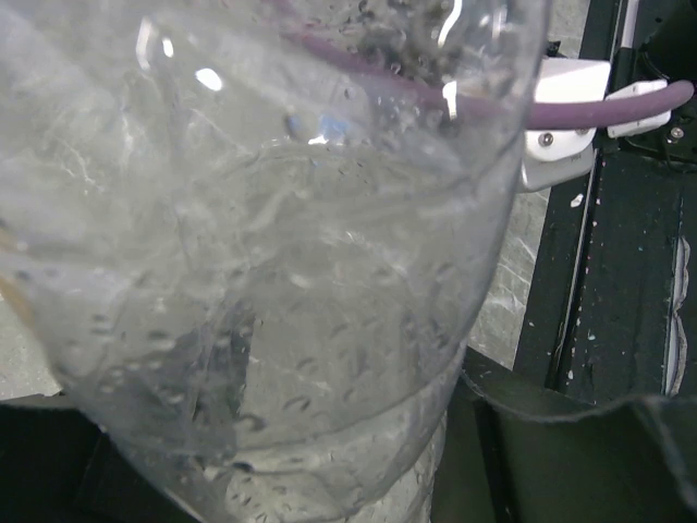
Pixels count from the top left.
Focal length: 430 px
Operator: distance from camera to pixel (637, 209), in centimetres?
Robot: 33.1 cm
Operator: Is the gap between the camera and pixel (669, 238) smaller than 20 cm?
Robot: no
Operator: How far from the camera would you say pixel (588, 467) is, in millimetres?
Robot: 42 mm
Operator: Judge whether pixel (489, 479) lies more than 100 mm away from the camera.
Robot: no
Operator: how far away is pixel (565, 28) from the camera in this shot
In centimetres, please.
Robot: 40.6 cm
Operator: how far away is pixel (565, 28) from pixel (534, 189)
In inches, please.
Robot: 12.4 in
